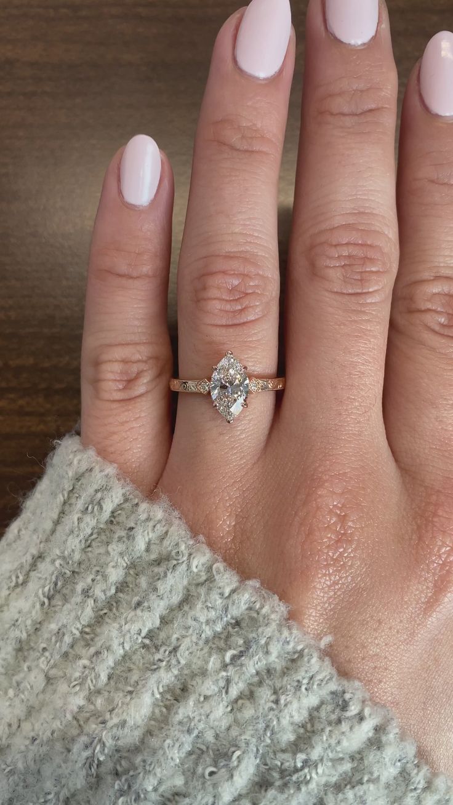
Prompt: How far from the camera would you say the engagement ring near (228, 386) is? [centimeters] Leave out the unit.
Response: 13.2

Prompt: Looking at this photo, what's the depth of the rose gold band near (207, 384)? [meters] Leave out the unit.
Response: 0.133

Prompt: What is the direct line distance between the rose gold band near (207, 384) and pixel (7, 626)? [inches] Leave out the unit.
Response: 2.1

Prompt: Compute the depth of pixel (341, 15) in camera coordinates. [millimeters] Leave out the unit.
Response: 136

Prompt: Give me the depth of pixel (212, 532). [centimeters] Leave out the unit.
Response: 13.1

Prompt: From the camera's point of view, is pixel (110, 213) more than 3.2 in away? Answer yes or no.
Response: yes

